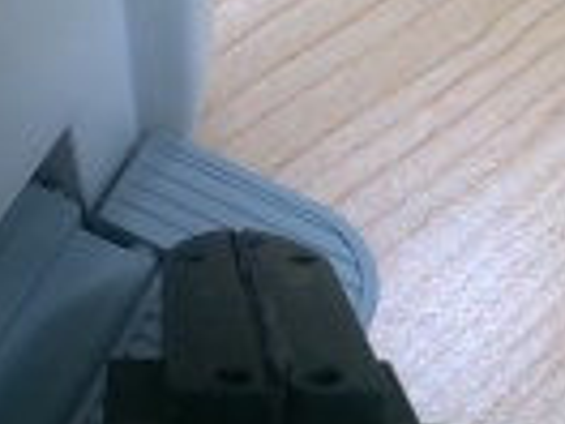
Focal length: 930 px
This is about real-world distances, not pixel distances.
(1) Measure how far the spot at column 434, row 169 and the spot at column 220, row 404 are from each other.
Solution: roughly 7.7 centimeters
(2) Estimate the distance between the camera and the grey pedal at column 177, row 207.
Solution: Depth: 11.5 centimeters.
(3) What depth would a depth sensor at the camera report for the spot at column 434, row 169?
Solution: It's roughly 14.4 centimeters from the lens.
